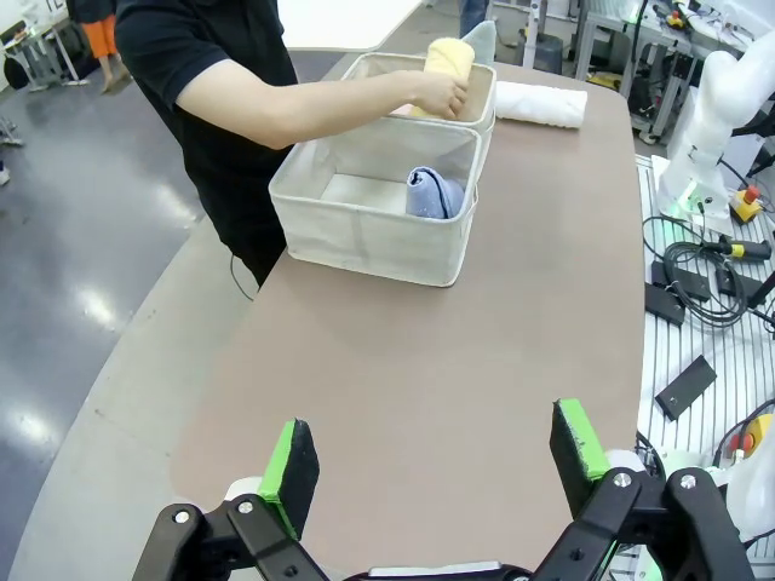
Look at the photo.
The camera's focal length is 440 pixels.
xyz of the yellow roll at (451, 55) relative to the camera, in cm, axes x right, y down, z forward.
11.8, -43.7, 71.0
